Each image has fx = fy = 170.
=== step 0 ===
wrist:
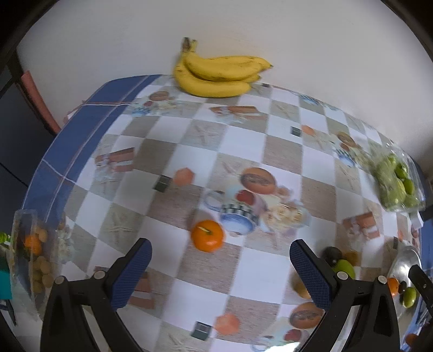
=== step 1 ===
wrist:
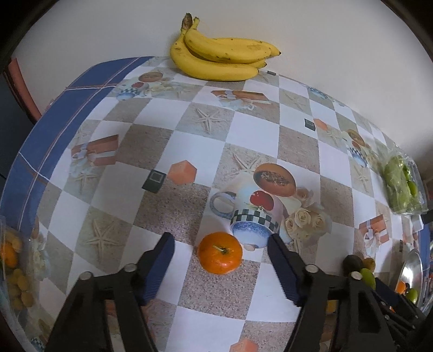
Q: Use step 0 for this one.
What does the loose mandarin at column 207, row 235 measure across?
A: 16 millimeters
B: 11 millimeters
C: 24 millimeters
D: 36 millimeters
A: D: 36 millimeters
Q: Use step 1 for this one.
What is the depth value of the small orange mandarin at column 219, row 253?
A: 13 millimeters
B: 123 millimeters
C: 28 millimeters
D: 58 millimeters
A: B: 123 millimeters
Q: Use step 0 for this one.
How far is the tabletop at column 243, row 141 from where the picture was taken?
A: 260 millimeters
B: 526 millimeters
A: A: 260 millimeters
